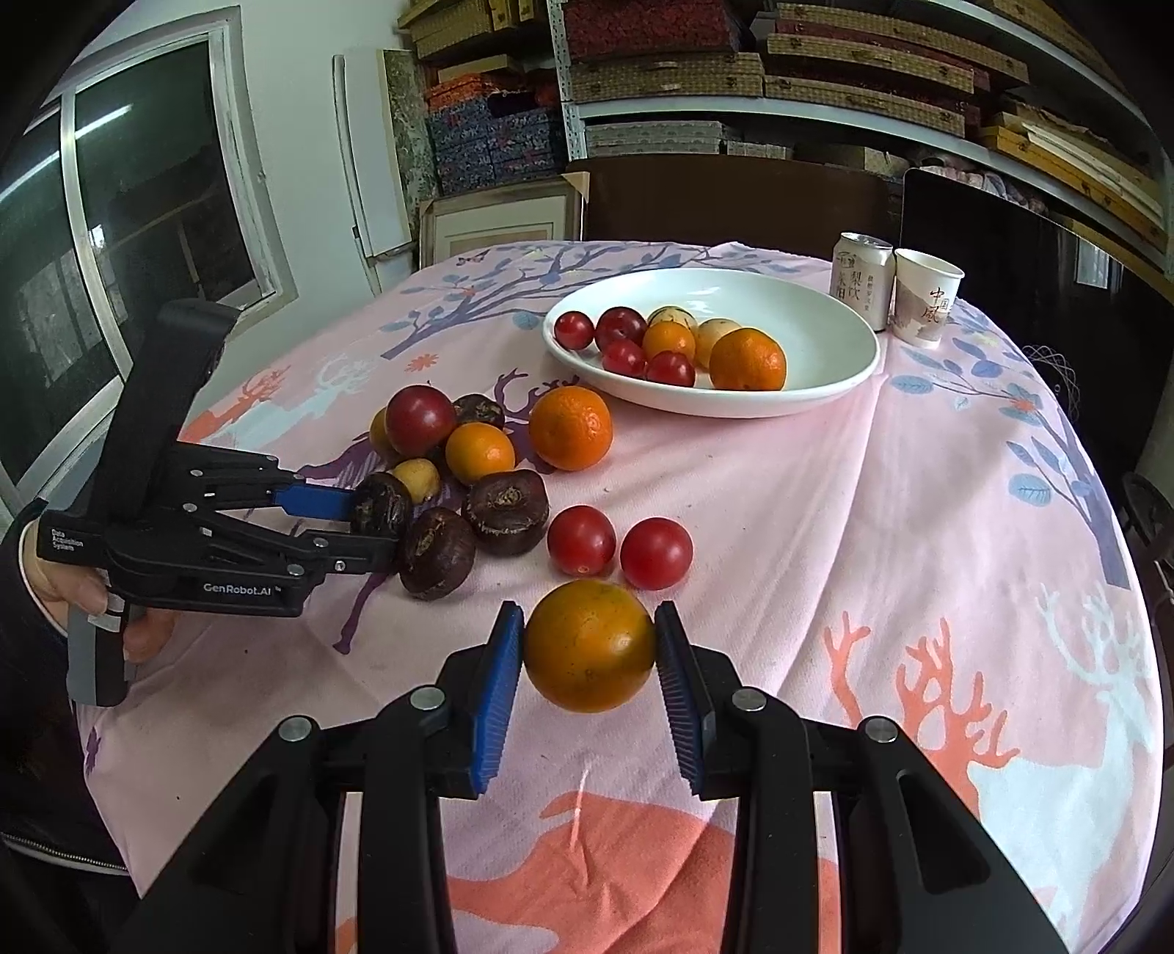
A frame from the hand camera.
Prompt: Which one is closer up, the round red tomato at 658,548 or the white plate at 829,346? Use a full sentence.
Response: Comparing the round red tomato at 658,548 and the white plate at 829,346, the smaller distance from the camera belongs to the round red tomato.

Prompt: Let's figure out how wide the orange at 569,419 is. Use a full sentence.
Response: In reality, the orange at 569,419 is 0.044 metres wide.

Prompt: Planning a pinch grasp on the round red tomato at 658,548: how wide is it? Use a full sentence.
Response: To grasp the round red tomato at 658,548, the gripper must open about 0.029 metres.

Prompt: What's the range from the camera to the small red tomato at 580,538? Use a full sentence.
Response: In this image, the depth of the small red tomato at 580,538 is roughly 0.184 metres.

